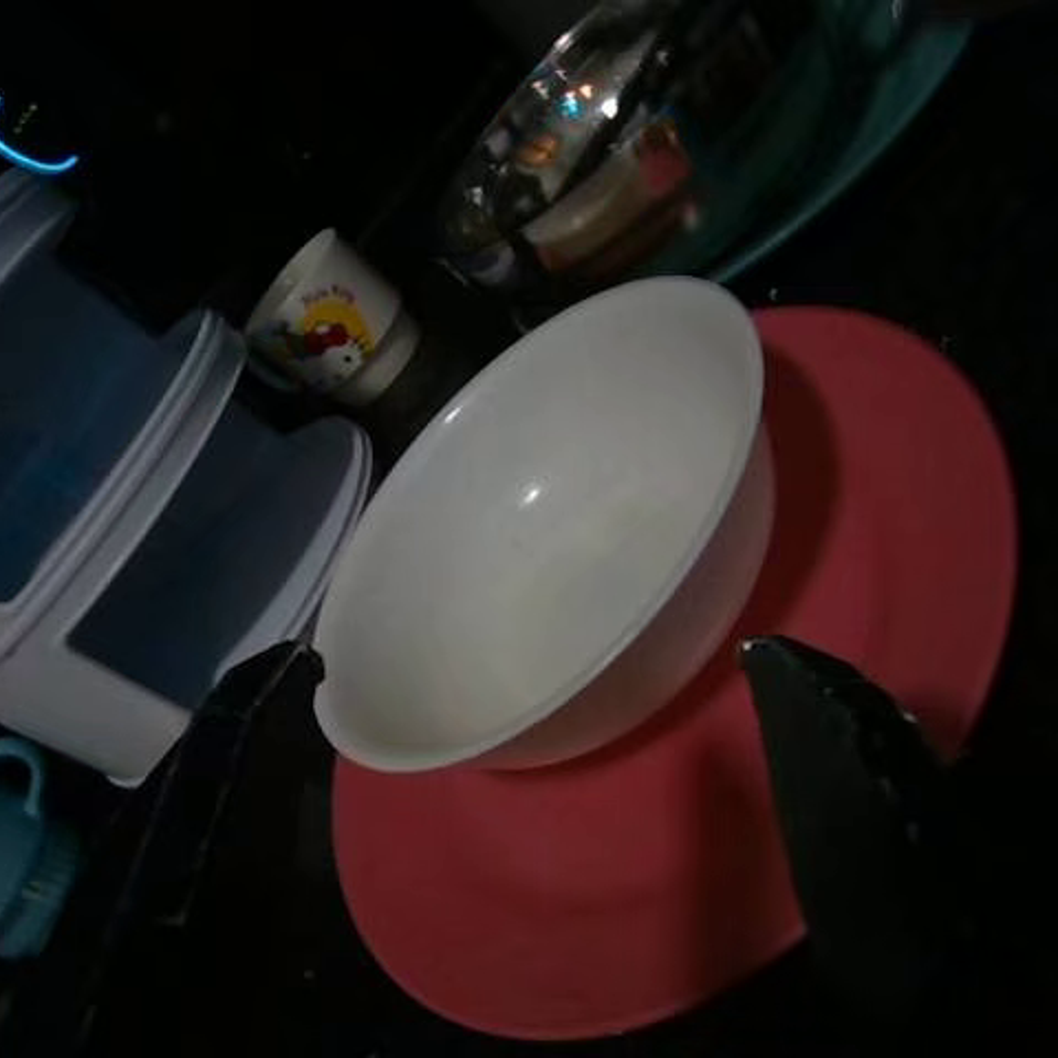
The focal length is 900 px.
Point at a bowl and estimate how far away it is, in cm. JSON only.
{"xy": [552, 530], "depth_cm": 26.8}
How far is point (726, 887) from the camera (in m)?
0.17
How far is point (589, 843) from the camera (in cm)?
20.0
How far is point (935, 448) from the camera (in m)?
0.19
